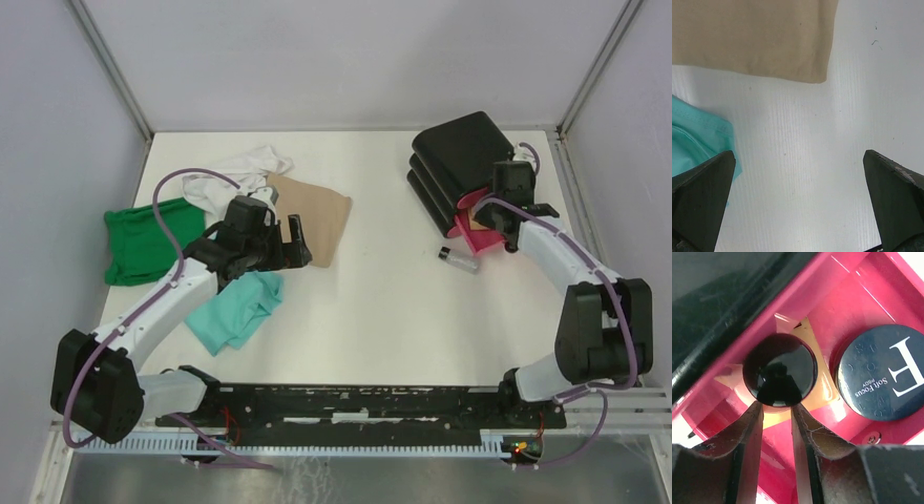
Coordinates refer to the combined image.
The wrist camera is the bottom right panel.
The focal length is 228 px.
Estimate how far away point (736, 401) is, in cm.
18.5
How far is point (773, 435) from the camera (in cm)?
19.0
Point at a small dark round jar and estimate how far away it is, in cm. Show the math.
Position in the image: (886, 371)
Opposite edges: (855, 339), (921, 406)
Apparent size = √((921 - 855)² + (406 - 339)²) = 94 px
Actual size ≈ 6.1 cm
Depth = focal length · actual size / apparent size = 228 · 6.1 / 94 = 14.8 cm
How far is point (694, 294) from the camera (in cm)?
6.7
